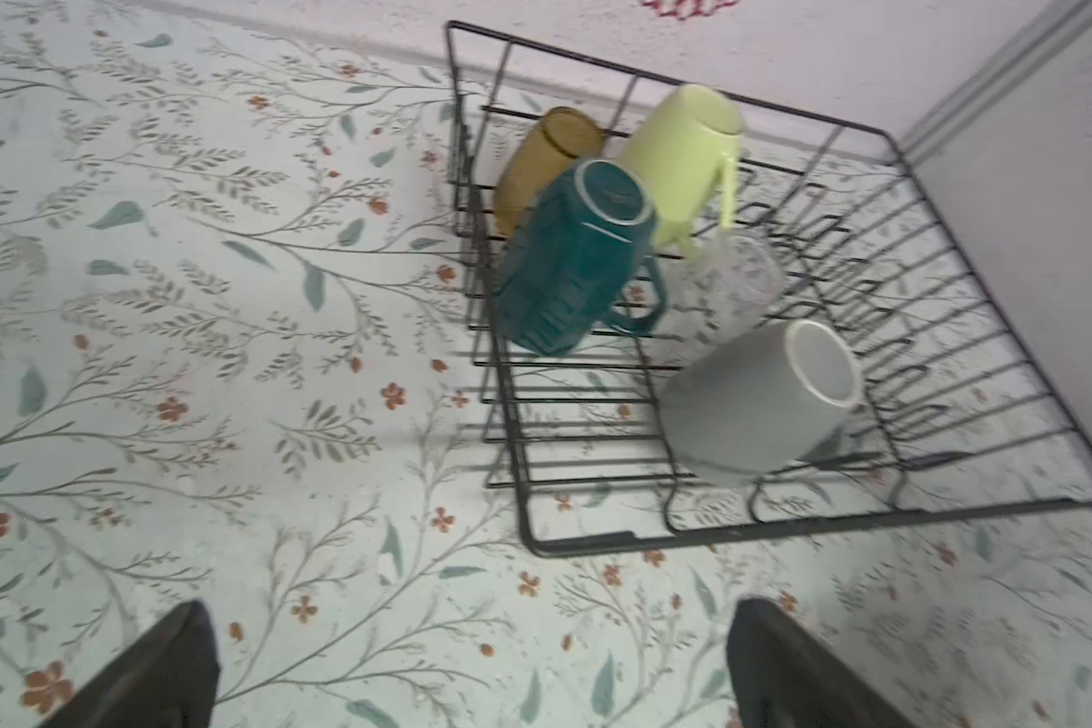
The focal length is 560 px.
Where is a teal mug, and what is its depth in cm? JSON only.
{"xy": [580, 247], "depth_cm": 30.7}
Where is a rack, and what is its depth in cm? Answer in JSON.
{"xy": [962, 441], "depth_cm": 49.7}
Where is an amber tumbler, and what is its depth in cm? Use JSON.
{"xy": [563, 137], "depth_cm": 37.5}
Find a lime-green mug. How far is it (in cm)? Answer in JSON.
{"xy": [680, 154], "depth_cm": 40.7}
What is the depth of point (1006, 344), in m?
0.593
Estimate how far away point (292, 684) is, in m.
0.267
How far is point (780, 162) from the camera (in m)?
0.634
